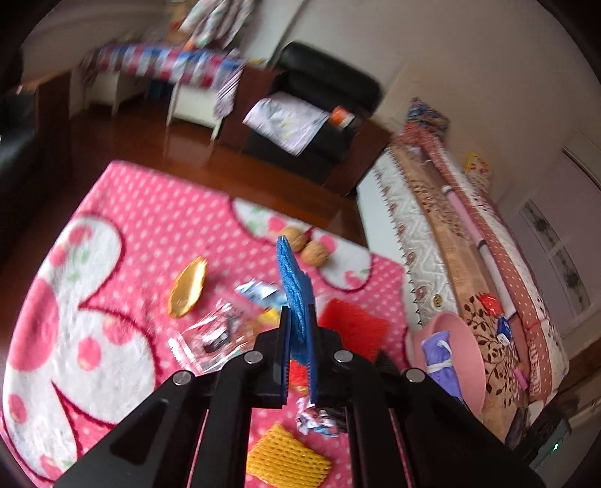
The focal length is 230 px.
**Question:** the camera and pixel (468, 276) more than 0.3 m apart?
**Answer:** Yes.

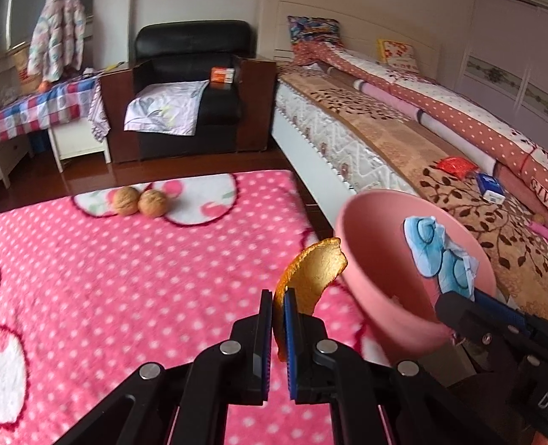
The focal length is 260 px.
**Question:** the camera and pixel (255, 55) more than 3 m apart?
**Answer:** No.

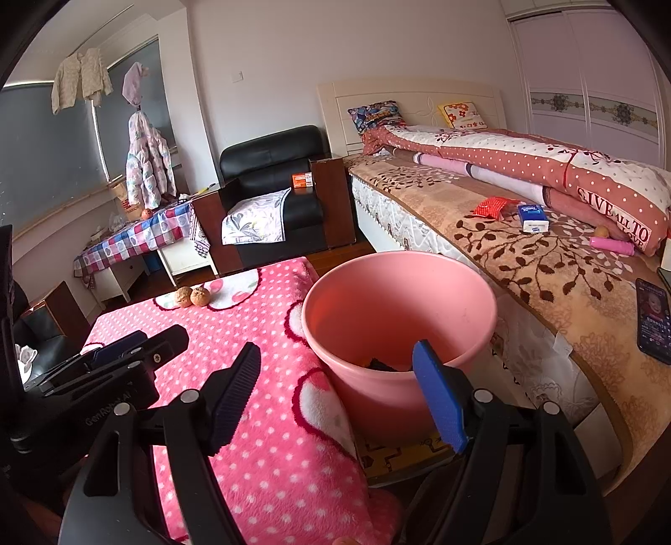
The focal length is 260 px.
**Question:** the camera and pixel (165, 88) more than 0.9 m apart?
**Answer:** Yes.

